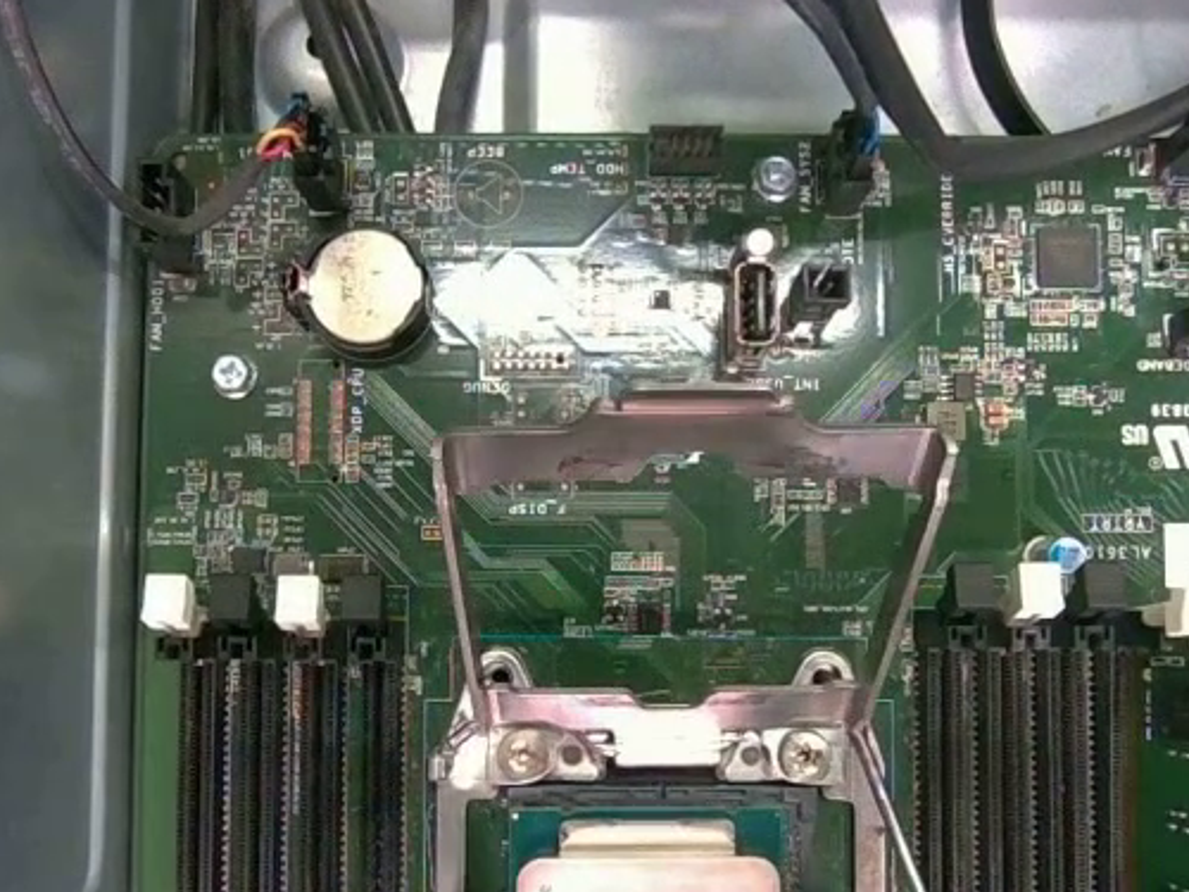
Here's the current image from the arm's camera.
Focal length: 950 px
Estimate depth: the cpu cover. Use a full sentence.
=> Relative to the camera, the cpu cover sits at a depth of 0.158 m.
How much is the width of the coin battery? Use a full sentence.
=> The span of the coin battery from edge to edge is 0.025 m.
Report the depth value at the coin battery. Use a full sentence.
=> Along the camera's viewing axis, the coin battery is 0.159 m out.
